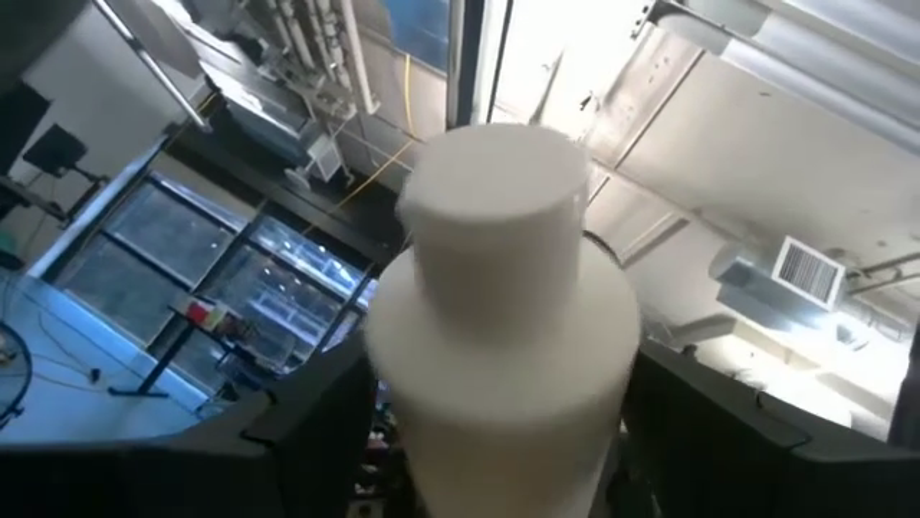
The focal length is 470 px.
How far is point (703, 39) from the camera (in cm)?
141.9
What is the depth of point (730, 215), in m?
2.726
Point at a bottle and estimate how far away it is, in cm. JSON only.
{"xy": [495, 331], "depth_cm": 7.6}
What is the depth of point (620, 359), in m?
0.080
